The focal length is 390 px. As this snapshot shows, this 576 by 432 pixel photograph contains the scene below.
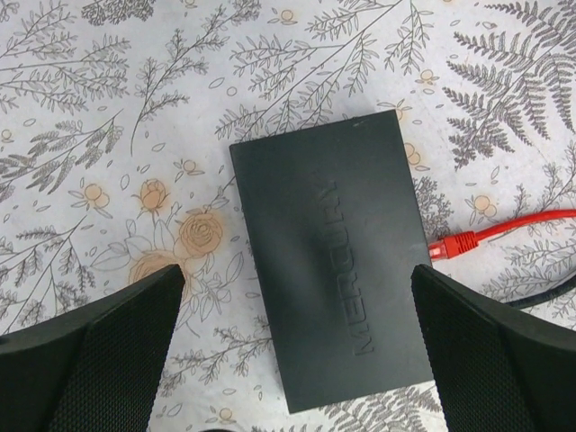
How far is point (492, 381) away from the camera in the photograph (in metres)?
0.09

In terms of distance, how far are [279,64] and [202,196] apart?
9.9cm

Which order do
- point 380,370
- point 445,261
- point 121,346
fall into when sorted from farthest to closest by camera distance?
1. point 445,261
2. point 380,370
3. point 121,346

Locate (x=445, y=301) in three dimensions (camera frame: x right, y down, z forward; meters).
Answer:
(0.047, 0.026, 0.113)

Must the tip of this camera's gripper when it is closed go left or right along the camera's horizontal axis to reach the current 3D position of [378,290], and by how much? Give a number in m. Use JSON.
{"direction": "right", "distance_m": 0.048}

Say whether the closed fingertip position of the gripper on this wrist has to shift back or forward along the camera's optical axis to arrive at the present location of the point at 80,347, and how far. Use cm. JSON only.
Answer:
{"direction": "back", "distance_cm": 6.8}

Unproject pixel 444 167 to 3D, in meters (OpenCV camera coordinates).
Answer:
(0.102, -0.031, 0.247)

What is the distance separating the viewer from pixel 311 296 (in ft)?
0.72

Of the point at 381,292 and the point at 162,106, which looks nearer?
the point at 381,292

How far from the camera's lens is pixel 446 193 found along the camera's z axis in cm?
24.6

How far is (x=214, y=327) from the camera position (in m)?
0.25

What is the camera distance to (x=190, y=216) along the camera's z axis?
0.819 feet

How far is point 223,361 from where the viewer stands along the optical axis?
0.803 feet

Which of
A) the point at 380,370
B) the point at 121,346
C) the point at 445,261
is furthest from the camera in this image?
the point at 445,261

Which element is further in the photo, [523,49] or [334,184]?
[523,49]

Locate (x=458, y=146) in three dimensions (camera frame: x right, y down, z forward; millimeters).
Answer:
(111, -45, 247)

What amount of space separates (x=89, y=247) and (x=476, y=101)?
0.27 meters

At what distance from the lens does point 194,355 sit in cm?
24.5

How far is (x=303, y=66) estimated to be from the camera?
0.25 meters

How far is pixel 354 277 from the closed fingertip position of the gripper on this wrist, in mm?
80

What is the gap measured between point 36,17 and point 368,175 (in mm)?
238

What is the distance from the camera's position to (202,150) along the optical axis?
9.90 inches

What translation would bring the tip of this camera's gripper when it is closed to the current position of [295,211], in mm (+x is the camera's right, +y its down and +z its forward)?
(0, -23, 74)

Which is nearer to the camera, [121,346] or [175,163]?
[121,346]

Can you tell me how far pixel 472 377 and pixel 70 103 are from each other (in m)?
0.27

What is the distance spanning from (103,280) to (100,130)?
96 millimetres

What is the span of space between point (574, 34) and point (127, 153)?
0.30 metres
